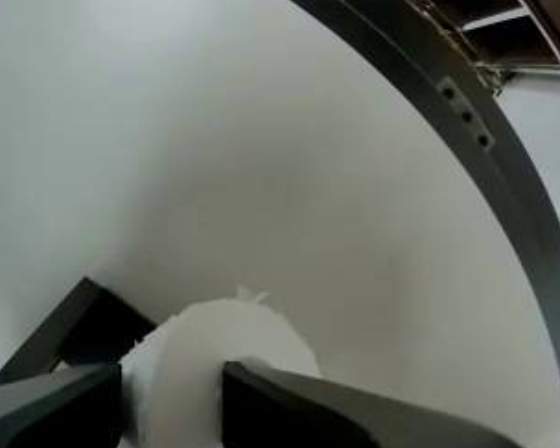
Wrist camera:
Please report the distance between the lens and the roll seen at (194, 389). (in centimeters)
~7.9 centimeters
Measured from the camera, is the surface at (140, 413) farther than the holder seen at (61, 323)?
no
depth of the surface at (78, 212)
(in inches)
~6.0 inches
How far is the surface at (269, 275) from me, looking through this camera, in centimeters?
~16.3 centimeters
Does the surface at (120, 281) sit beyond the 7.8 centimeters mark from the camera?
yes
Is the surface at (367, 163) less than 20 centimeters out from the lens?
yes
